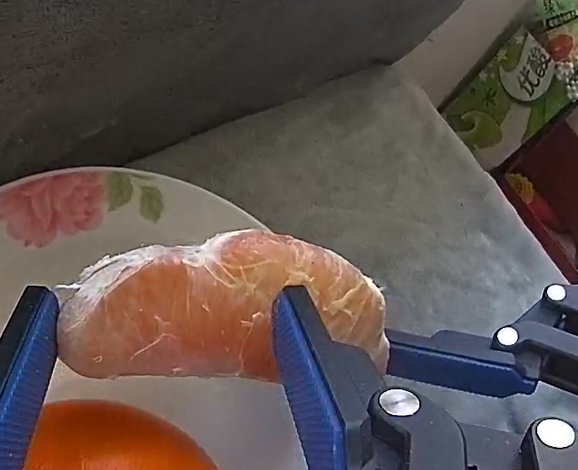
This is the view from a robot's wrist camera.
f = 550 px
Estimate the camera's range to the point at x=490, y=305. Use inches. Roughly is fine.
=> roughly 13in
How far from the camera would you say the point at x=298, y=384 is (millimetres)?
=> roughly 102mm
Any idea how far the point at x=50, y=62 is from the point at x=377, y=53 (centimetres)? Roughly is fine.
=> roughly 25cm
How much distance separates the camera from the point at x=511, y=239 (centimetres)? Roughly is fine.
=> roughly 36cm
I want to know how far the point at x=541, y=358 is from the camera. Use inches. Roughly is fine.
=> roughly 7in
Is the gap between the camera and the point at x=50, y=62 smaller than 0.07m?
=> no
